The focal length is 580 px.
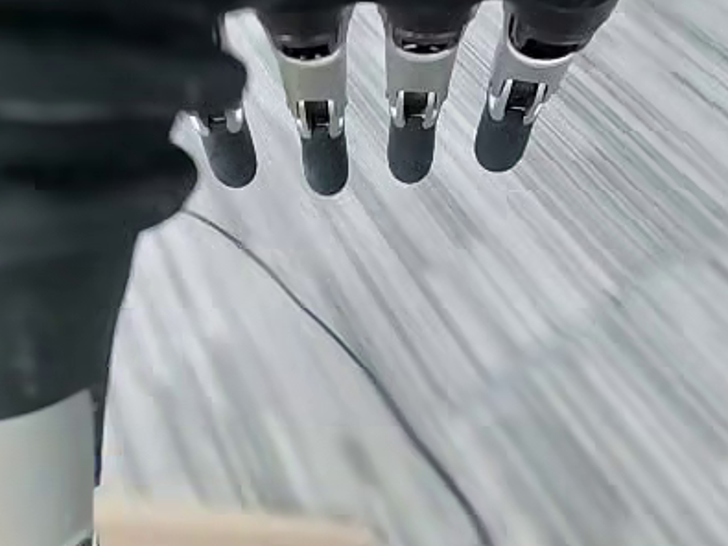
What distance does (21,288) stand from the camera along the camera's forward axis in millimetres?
55

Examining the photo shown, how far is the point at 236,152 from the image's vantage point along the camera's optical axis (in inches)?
6.84

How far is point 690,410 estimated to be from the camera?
628 millimetres

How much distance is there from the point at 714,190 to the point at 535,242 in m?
0.20

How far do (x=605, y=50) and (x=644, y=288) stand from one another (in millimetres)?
336

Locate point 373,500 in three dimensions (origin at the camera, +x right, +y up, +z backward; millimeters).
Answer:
(10, -265, -665)

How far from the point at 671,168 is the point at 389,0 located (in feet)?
2.47

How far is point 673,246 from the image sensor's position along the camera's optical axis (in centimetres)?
70.2

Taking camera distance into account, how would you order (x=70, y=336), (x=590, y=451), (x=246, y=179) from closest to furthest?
(x=70, y=336) → (x=246, y=179) → (x=590, y=451)

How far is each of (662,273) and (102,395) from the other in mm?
698

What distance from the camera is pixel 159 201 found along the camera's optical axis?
0.194ft

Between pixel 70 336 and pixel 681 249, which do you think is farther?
pixel 681 249

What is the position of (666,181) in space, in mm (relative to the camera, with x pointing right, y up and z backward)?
(352, 106, -736)

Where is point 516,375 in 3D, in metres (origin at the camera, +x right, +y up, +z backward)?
(0.173, -0.118, -0.682)

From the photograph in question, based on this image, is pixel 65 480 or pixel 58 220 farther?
pixel 65 480

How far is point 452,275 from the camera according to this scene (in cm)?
74.7

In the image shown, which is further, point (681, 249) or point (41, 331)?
point (681, 249)

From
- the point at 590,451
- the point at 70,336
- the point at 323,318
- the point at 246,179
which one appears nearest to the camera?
the point at 70,336

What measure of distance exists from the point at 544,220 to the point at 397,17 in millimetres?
665

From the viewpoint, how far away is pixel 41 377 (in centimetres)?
8.9

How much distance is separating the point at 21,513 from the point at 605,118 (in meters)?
0.81

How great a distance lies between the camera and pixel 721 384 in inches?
24.87

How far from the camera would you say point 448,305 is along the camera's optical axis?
731 mm
